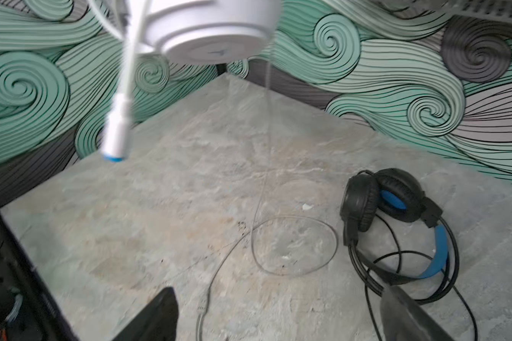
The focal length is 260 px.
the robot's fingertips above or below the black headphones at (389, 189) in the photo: Below.
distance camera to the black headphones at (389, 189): 472 millimeters.
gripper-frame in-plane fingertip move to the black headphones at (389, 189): 206 millimeters to the right, 180 millimeters down.
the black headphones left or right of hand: Right.
